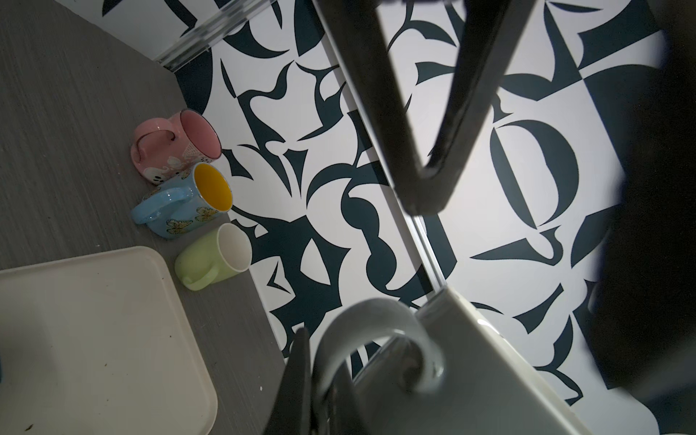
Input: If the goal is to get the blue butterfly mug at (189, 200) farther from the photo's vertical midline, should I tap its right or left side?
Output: Right.
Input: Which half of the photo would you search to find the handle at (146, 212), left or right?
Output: Left.
